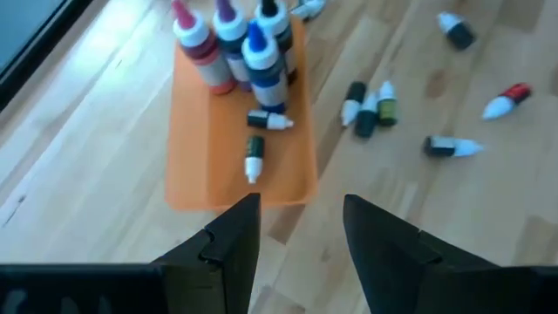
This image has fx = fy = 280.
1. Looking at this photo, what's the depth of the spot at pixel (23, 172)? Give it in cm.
33.5 centimetres.
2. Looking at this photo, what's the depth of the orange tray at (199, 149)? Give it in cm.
31.7 centimetres.
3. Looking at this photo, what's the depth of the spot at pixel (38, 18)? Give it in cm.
38.5 centimetres.
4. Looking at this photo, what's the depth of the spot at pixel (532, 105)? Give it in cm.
28.9 centimetres.
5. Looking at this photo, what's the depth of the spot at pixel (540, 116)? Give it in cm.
28.5 centimetres.
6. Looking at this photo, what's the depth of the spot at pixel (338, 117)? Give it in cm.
30.9 centimetres.
